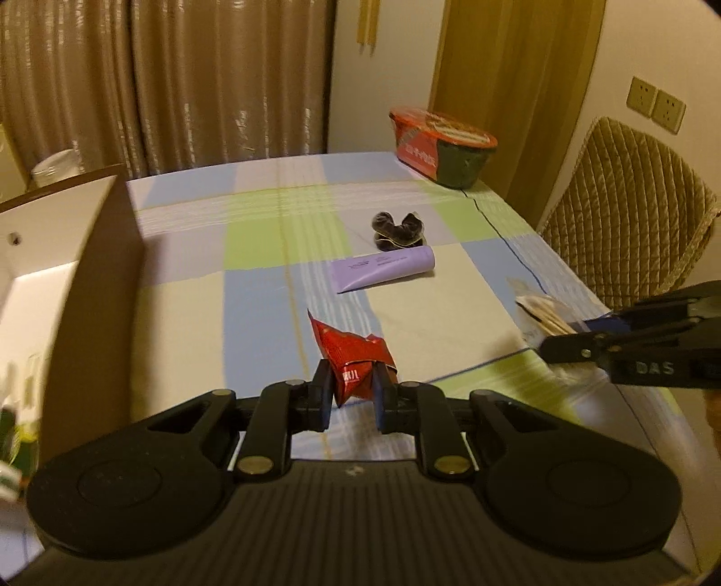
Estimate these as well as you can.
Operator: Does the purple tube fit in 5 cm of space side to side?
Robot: Yep.
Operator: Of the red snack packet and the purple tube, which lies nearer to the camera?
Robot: The red snack packet.
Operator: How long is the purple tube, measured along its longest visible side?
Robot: ~11.1 cm.
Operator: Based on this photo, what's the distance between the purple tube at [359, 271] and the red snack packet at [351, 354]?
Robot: ~20.8 cm.
